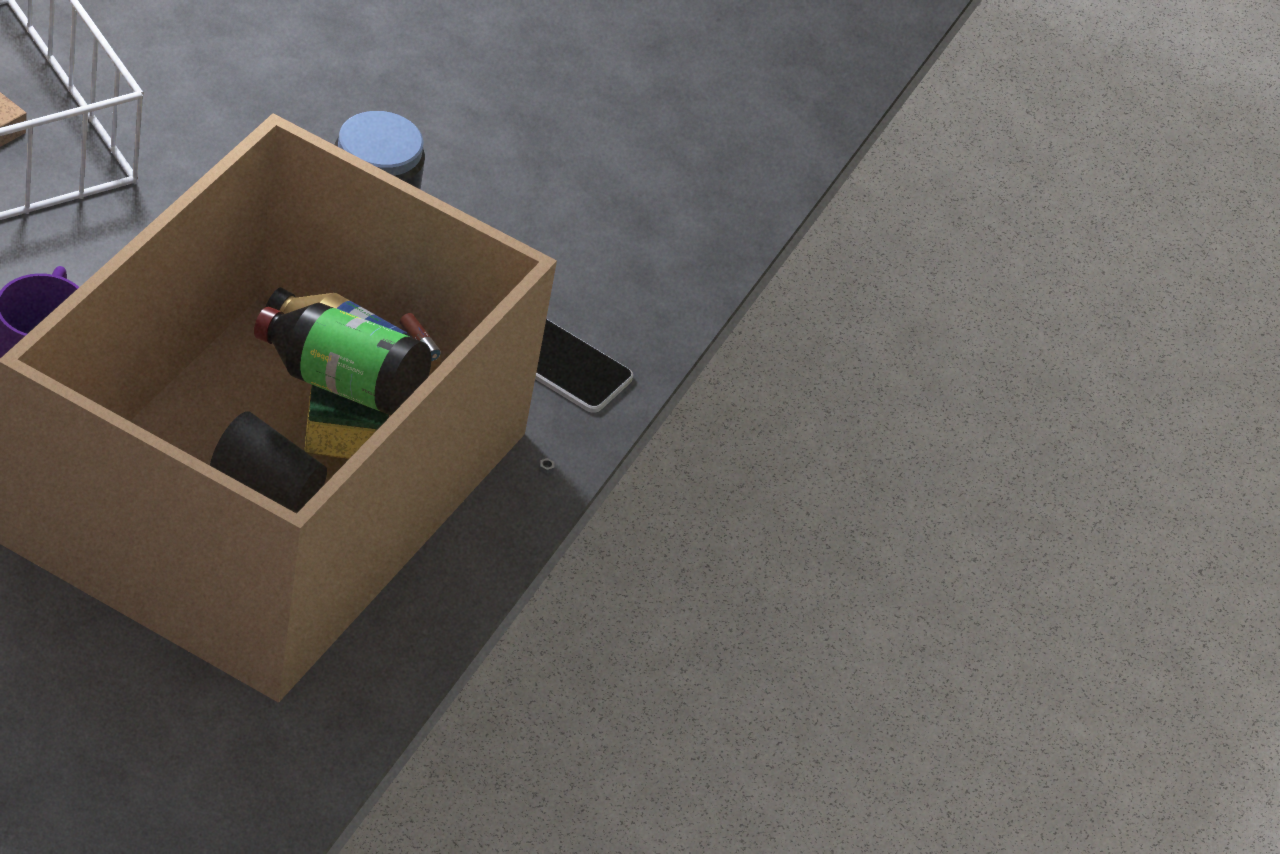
### At what distance from the camera does the battery located at x=419, y=333 appear, in feet? Round it. Format: JSON
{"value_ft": 10}

### Checking: how far is the cup located at x=268, y=462 from my camera right now, in feet? Round it. Format: JSON
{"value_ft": 10}

### From the camera, how far is the bottle located at x=346, y=354, in feet? Round it. Format: JSON
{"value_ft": 10}

### Camera-to-pixel x=405, y=417 range, in feet? Round it. Format: JSON
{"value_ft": 10}

### What's the as-the-crow-flies distance from the cup located at x=268, y=462 to pixel x=593, y=537, in feet? Round it. Format: JSON
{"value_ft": 3}

